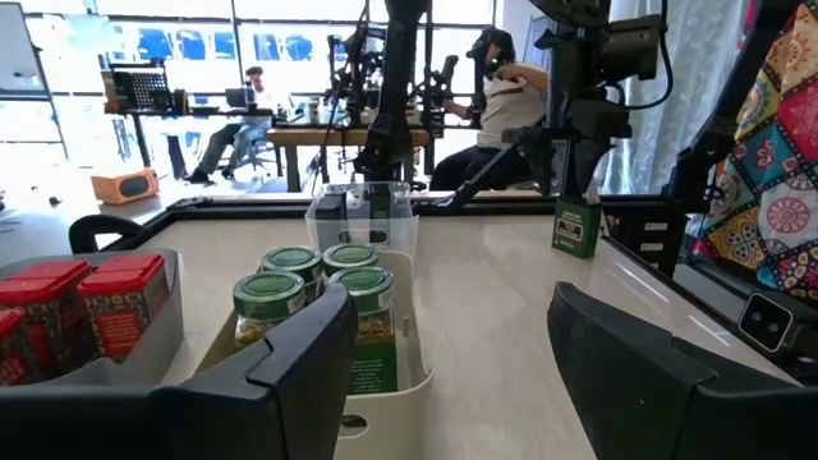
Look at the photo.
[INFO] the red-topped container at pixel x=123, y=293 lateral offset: 0.236 m left
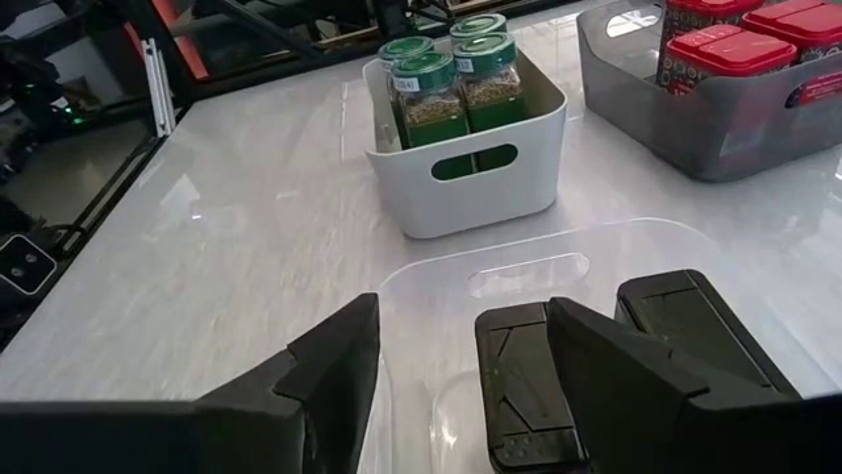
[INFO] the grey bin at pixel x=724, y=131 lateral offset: 0.186 m right
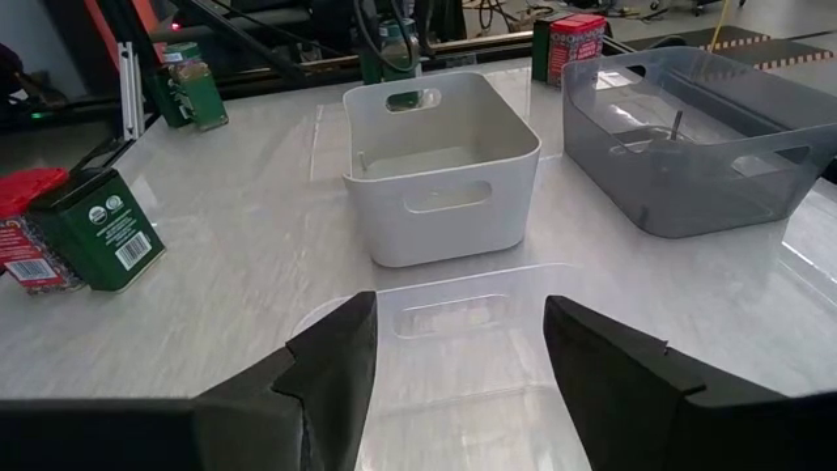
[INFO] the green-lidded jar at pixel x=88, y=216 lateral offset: 0.258 m left
